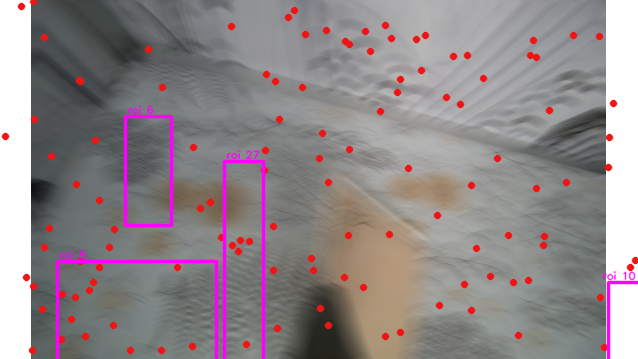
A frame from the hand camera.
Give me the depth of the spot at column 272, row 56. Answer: 8.9 in
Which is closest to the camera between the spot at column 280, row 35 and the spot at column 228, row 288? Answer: the spot at column 228, row 288
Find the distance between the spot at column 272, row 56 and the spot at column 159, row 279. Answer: 9.0 in
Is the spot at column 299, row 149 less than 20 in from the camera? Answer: yes
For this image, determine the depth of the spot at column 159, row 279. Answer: 6.5 in
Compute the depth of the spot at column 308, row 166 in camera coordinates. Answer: 8.4 in
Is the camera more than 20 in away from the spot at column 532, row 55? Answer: no
